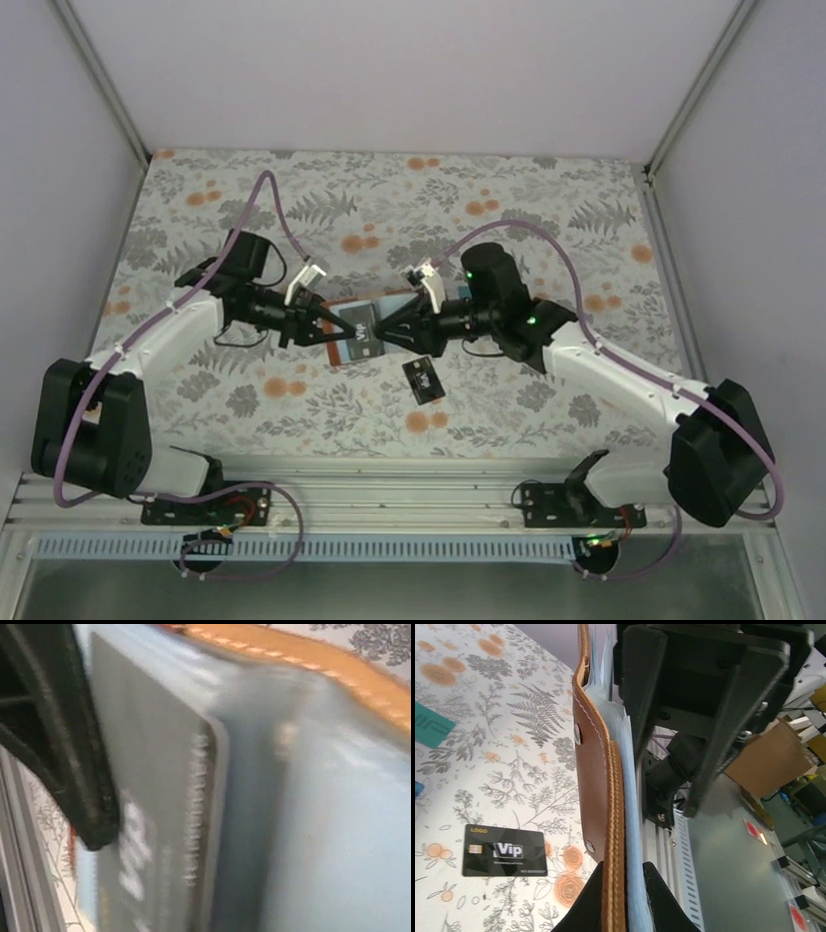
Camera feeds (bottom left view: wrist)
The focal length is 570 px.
How far apart are the point at [129, 782] and the point at [274, 799] in real space, point to point? No need to be exact.
=> The vector from the point at [129, 782] to the point at [274, 799] has a length of 4 centimetres.
Is the point at [108, 633] more remote from the camera than the point at [404, 628]? Write 1 for yes and 0 for no.
=> 0
How far is the point at [404, 628] to the point at [155, 719]? No need to be exact.
=> The actual distance between the point at [404, 628] and the point at [155, 719] is close to 33 centimetres.
Which sits closer to the camera, the point at [274, 799] or the point at [129, 782], in this frame?
=> Between the point at [274, 799] and the point at [129, 782], the one more in the foreground is the point at [274, 799].
Let me know the depth of the point at [134, 646]. No need to be exact.
=> The point at [134, 646] lies at roughly 10 centimetres from the camera.
Range to the point at [255, 694]? No need to be exact.
=> The picture puts the point at [255, 694] at a depth of 8 centimetres.
Tell me the distance between the point at [255, 694] and the point at [134, 646]. No need to be exact.
=> The estimated distance from the point at [134, 646] to the point at [255, 694] is 3 centimetres.
Find the distance between the point at [155, 719] and the camera. No need to be exact.
=> The depth of the point at [155, 719] is 9 centimetres.
